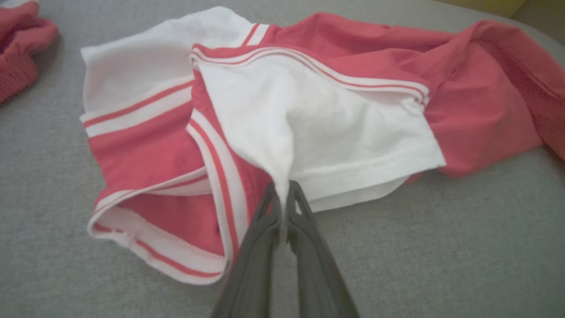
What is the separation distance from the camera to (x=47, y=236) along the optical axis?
10.7 centimetres

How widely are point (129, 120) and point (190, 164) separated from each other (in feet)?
0.15

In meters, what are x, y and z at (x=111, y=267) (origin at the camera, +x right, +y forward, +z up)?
(-0.088, 0.107, -0.051)

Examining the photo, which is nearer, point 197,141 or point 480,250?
point 197,141

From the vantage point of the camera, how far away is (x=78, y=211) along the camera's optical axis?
11.4cm

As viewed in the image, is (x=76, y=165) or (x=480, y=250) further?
(x=480, y=250)

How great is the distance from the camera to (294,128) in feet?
0.35

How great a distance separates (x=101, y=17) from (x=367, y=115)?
250mm

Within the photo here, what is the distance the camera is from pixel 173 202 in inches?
4.64

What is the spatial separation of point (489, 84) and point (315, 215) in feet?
0.48

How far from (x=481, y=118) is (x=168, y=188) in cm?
19.5

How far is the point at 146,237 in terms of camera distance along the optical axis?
0.11m

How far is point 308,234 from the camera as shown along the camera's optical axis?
0.07 metres

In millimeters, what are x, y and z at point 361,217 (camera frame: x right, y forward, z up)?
(51, 139, -32)

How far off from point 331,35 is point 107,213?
0.20 metres

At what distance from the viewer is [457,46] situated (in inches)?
5.64

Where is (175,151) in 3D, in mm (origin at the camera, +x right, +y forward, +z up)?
(-65, 130, 10)

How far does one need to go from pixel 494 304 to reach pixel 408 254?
73mm

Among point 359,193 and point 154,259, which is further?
point 359,193

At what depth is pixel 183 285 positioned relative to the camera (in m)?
0.11

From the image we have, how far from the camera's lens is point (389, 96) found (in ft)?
0.44
